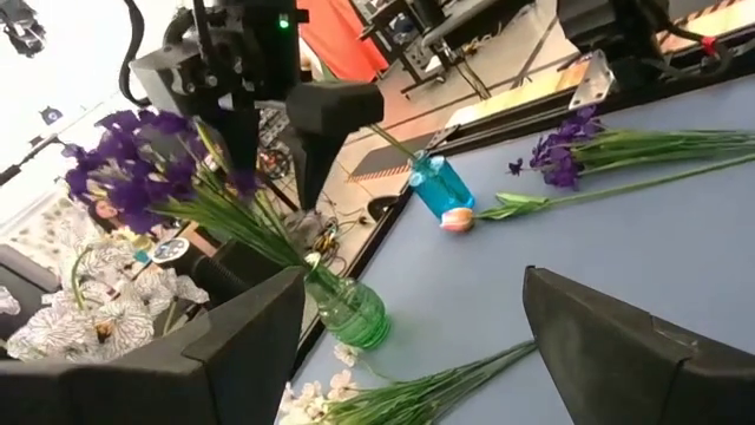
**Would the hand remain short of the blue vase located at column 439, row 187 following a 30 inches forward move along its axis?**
No

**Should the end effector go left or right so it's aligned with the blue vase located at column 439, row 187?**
Right

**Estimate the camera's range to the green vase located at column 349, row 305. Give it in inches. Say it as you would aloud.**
Eighteen inches

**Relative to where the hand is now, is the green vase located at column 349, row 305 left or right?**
Left

